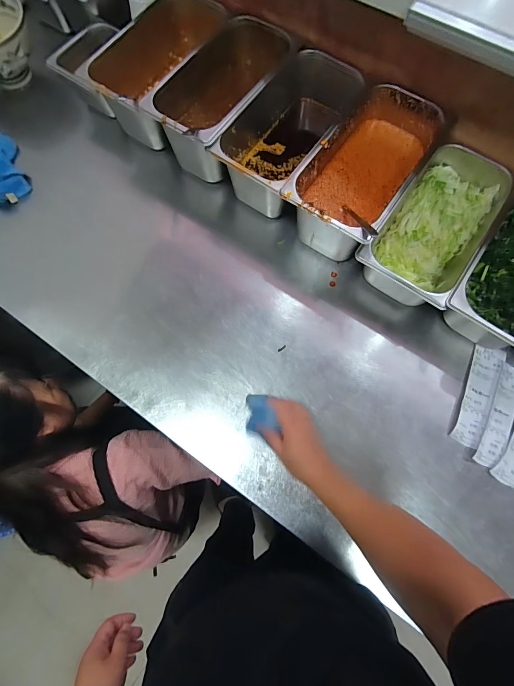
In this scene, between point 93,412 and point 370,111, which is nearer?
point 370,111

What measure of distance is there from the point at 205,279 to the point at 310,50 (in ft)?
1.521

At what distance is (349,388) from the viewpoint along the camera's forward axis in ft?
1.989

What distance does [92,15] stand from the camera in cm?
71.8

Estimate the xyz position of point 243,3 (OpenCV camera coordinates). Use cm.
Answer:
(-2.7, -66.1, 64.1)

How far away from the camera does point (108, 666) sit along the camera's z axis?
17.16 inches

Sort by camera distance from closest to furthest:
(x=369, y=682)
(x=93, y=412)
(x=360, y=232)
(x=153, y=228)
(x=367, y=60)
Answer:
(x=369, y=682), (x=360, y=232), (x=367, y=60), (x=153, y=228), (x=93, y=412)

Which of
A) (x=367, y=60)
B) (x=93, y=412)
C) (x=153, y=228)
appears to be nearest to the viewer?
(x=367, y=60)

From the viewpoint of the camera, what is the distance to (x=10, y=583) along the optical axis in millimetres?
1216

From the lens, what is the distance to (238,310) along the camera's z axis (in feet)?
2.123

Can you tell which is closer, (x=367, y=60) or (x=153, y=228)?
(x=367, y=60)

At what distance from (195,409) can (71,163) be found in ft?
2.218

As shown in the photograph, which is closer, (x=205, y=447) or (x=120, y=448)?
(x=205, y=447)

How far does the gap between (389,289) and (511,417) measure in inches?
12.02

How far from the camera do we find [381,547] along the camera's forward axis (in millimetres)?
378

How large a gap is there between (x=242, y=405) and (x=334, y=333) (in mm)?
220

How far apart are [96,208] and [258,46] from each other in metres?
0.494

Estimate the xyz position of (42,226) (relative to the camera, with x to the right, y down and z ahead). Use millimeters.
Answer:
(-479, -259, 734)

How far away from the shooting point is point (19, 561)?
1.233m

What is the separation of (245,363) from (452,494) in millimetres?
418

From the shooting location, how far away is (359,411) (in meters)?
0.596

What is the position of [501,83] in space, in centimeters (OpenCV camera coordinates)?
(39.0, -41.3, 52.3)

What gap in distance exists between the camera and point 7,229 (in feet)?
2.376
